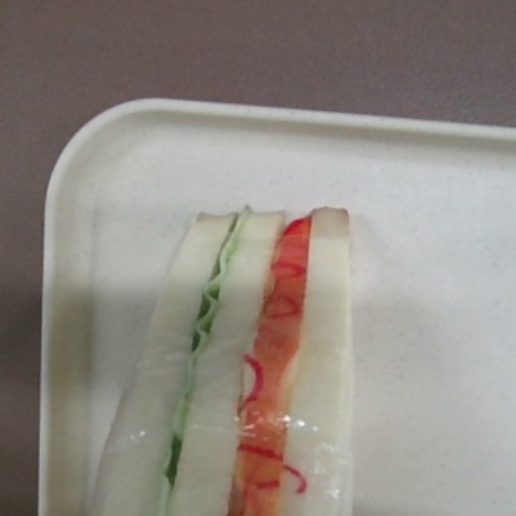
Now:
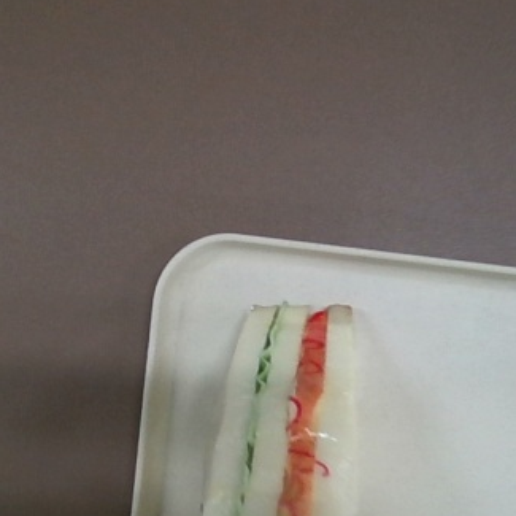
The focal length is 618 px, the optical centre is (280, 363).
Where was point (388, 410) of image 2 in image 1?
[405, 366]
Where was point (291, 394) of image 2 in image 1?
[247, 352]
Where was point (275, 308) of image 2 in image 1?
[231, 218]
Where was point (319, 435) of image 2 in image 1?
[291, 423]
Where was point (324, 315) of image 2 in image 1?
[306, 224]
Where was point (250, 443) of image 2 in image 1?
[176, 436]
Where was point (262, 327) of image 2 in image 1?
[210, 247]
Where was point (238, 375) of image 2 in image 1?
[166, 322]
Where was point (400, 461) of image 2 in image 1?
[424, 440]
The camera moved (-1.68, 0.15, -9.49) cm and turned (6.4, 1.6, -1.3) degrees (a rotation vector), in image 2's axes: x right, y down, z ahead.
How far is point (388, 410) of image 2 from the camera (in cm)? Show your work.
Same point in image 1: (405, 366)
Lens distortion: small
With the camera's turn undone = (405, 366) rotated by (-6.4, -1.6, 1.3) degrees = (387, 438)
Parallax in y = 438 − 410 = 28 px
Pixels from centre = 438 − 363 = 75 px
Depth = (focal length × move down − pixels from centre × move ahead) ÷ parallax = (618 × 0.15 − 75 × (-9.49)) ÷ 28 = (92.7 − (-711.75)) ÷ 28 = 804.45 ÷ 28 = 28.7 cm
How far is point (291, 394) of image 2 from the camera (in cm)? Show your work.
Same point in image 1: (247, 352)
Lens distortion: small
With the camera's turn undone = (247, 352) rotated by (-6.4, -1.6, 1.3) degrees = (229, 420)
Parallax in x = 229 − 291 = -62 px
Pixels from centre = 229 − 280 = -51 px
Depth = (focal length × move right − pixels from centre × move ahead) ÷ parallax = (618 × (-1.68) − (-51) × (-9.49)) ÷ (-62) = (-1038.24 − 483.99) ÷ (-62) = -1522.23 ÷ (-62) = 24.6 cm
